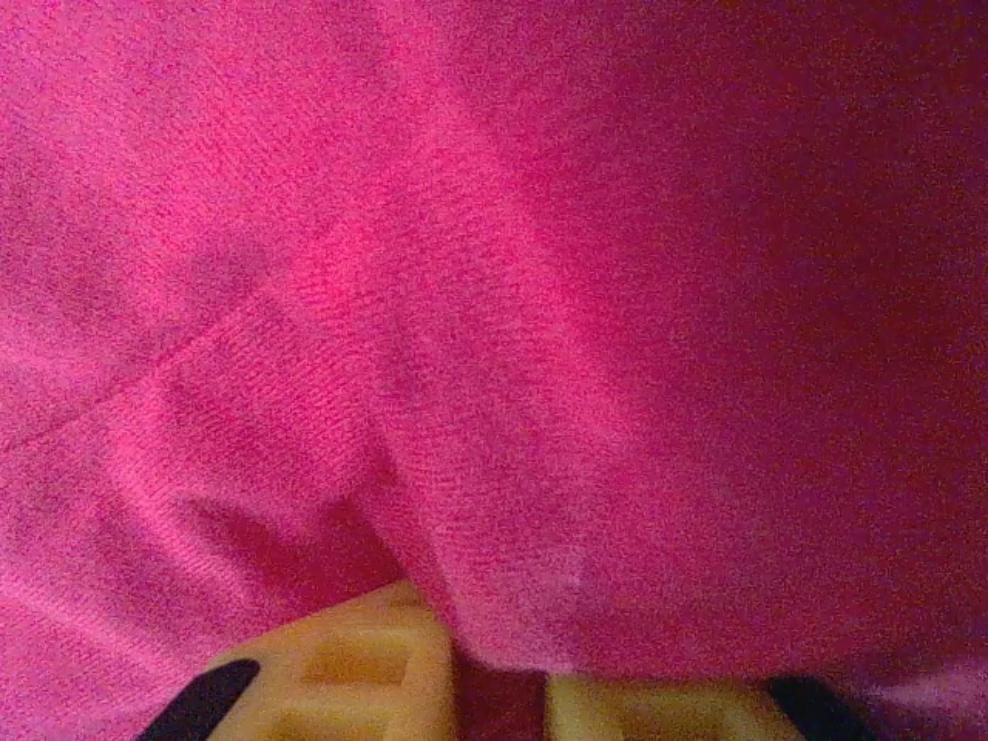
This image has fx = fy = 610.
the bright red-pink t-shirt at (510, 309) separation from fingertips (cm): 5.2
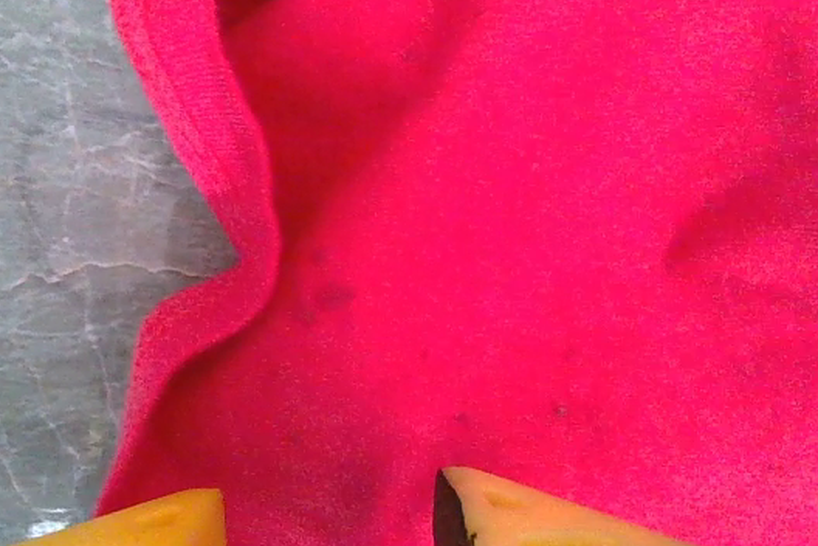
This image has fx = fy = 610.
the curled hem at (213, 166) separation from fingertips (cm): 5.8
